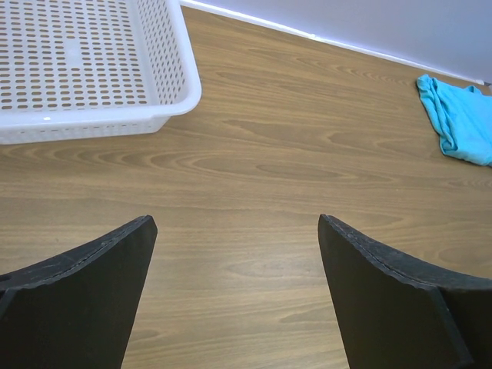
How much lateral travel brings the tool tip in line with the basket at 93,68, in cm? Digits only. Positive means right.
-20.7

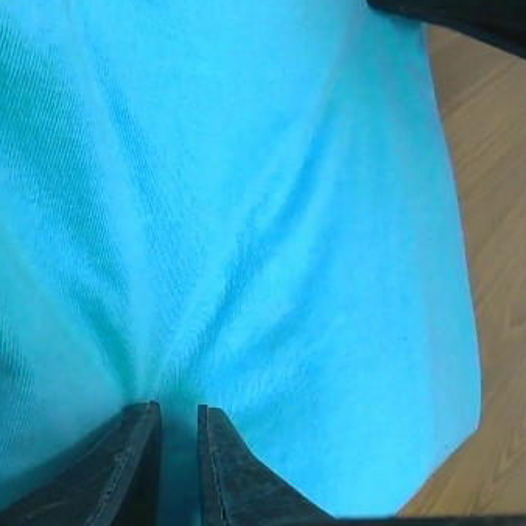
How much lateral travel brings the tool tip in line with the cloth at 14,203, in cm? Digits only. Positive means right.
-3.0

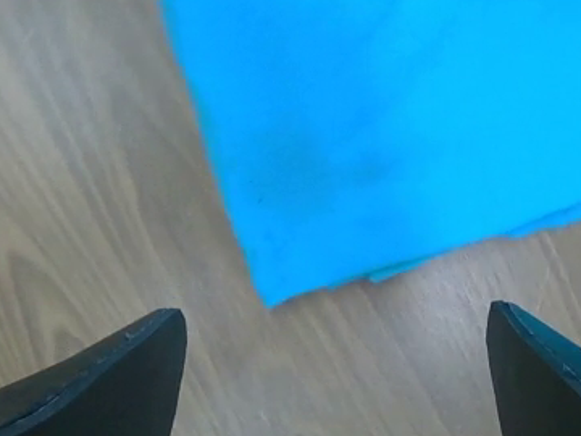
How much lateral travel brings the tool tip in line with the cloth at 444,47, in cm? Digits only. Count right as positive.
3.8

